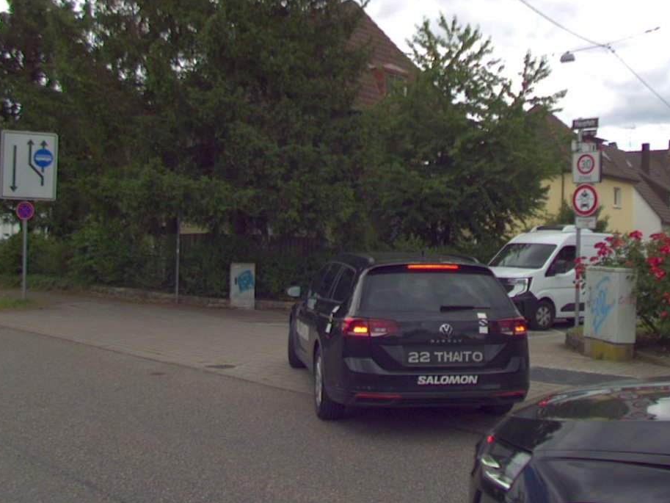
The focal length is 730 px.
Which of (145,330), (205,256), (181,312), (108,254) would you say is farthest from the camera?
(108,254)

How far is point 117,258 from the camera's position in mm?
19433

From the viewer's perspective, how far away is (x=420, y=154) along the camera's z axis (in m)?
23.8

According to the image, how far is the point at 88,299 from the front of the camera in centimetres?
1877

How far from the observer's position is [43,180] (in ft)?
58.7

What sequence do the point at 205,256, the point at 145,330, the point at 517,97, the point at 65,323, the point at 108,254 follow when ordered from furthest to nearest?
the point at 517,97, the point at 108,254, the point at 205,256, the point at 65,323, the point at 145,330

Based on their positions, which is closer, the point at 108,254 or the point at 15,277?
the point at 108,254

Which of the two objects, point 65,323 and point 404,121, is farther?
point 404,121

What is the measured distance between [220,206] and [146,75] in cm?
605

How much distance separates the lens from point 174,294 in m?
18.8

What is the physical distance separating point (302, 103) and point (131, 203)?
478cm

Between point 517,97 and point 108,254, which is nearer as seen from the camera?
point 108,254

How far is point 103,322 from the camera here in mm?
14465

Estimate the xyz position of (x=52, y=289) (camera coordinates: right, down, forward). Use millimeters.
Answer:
(-8460, 1094, 22069)

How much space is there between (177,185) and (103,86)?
418 centimetres

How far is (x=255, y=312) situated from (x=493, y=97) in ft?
42.5

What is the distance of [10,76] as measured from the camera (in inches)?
1220

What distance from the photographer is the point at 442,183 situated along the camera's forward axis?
2334 cm

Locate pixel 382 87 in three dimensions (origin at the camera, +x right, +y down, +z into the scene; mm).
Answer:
(1813, -6085, 27645)

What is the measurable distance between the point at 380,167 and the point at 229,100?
4710 millimetres

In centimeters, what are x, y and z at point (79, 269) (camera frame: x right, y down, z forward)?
(-734, 49, 2114)

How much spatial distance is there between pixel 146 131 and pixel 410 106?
1066cm

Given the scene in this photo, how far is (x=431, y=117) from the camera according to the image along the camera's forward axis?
88.7 feet
